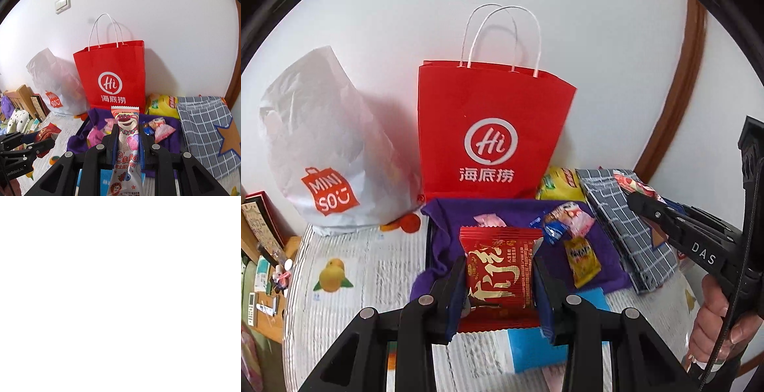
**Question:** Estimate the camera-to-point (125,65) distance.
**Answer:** approximately 28 cm

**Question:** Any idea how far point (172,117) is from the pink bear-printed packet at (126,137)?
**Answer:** approximately 30 cm

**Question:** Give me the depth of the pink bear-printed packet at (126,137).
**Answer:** approximately 10 cm

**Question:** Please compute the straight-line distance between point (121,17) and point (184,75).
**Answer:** approximately 33 cm

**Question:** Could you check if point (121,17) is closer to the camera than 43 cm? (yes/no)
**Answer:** yes

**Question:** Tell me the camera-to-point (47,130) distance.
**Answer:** approximately 14 cm

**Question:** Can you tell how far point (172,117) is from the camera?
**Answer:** approximately 33 cm

